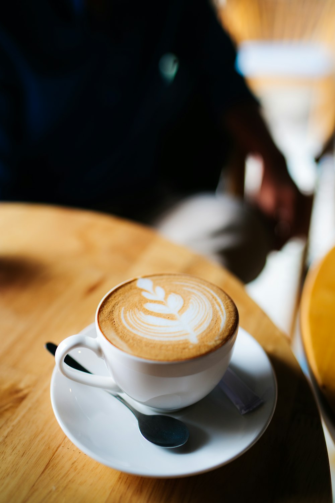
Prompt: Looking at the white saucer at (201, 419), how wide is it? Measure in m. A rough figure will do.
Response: I'd estimate 0.14 meters.

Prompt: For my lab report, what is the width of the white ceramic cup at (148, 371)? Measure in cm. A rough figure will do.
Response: roughly 11 centimeters

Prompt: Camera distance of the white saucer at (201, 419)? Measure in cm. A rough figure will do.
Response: Maybe 38 centimeters.

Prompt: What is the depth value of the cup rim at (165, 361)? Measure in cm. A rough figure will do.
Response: That's 34 centimeters.

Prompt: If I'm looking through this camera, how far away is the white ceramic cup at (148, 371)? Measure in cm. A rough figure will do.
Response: The camera is 35 centimeters from the white ceramic cup at (148, 371).

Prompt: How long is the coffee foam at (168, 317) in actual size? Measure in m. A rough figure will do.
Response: About 0.10 meters.

